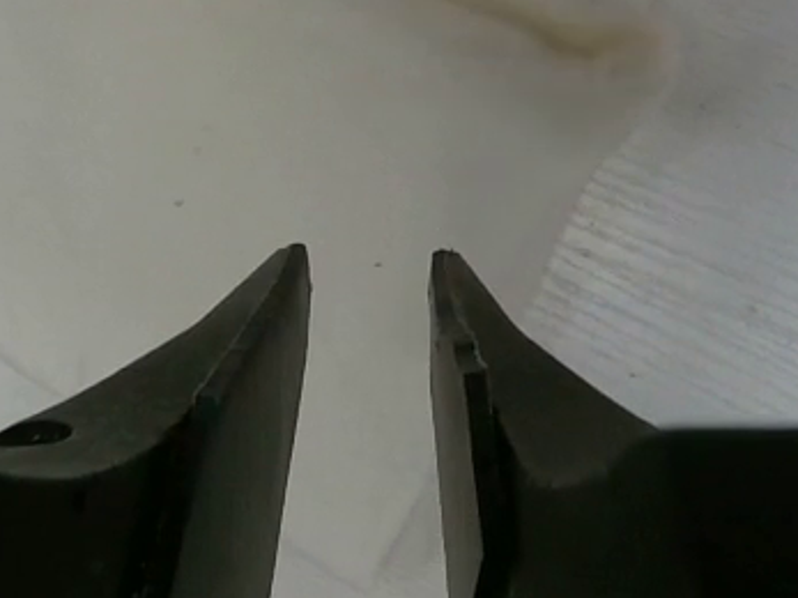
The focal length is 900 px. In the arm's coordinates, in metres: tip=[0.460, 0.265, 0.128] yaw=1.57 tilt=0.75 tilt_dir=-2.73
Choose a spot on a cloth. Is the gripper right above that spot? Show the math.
Cloth: at (175, 65)
Where the gripper would land: (518, 155)
Gap right in the image ≈ -0.107 m
Gap up in the image ≈ 0.021 m
Image right, in the arm's axes = (cos(yaw), sin(yaw)) = (cos(1.57), sin(1.57)) = (0.001, 1.000)
Image up, in the arm's axes = (-sin(yaw), cos(yaw)) = (-1.000, 0.001)
Move = gap right * image right + gap up * image up = -0.107 * (0.001, 1.000) + 0.021 * (-1.000, 0.001) = (-0.021, -0.107) m
Target = tip + move = (0.460, 0.265) + (-0.021, -0.107) = (0.439, 0.158) m
Length of the move = sqrt((-0.021)^2 + (-0.107)^2) = 0.109 m
Lined up (within 0.02 m)? 0.109 >= 0.02, so no
